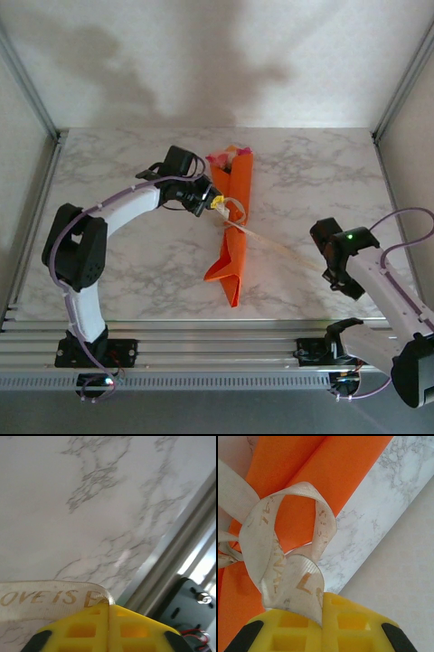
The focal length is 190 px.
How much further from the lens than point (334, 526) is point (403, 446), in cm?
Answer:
Around 18.1 cm deeper.
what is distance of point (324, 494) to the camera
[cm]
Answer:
I'd say 13.9 cm.
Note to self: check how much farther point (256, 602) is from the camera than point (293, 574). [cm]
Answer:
Around 7.2 cm, I think.
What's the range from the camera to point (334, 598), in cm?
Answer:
Close to 8.3 cm.
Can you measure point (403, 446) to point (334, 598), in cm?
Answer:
Estimated: 32.6 cm.
